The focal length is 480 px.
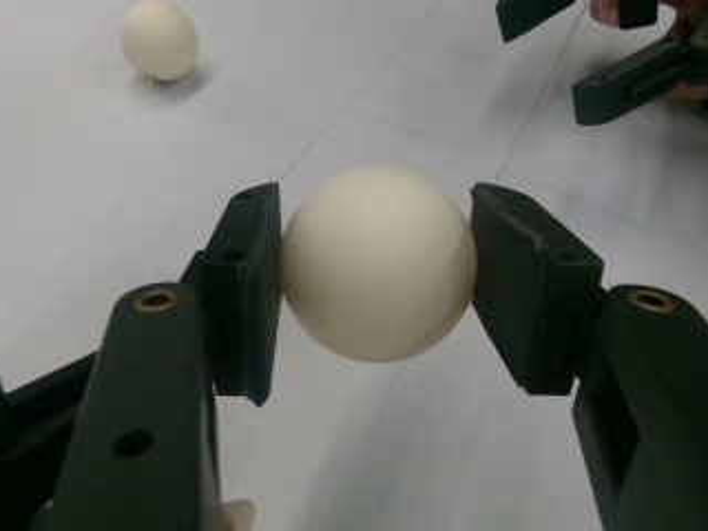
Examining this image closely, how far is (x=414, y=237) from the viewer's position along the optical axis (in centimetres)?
9.8

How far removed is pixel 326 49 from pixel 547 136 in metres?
0.146

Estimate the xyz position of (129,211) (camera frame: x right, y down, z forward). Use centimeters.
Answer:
(-10.1, -2.4, 21.4)

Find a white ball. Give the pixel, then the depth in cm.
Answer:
(377, 264), 9.6 cm

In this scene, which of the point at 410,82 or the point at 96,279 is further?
the point at 410,82

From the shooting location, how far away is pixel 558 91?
299 mm

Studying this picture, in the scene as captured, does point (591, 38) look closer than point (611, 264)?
No

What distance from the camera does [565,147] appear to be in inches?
10.53

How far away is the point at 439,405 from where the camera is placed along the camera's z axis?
17.4 cm

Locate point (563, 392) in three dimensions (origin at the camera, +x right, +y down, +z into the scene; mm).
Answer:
(40, 24, 91)

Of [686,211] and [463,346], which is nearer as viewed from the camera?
[463,346]

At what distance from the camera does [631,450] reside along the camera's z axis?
7.2cm

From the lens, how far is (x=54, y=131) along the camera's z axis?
0.240 meters

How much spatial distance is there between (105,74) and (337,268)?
247 millimetres

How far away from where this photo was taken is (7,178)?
219mm

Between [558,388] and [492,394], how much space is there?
0.300ft

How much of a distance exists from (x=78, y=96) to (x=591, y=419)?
28.6cm

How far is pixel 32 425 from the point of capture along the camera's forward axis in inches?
2.70
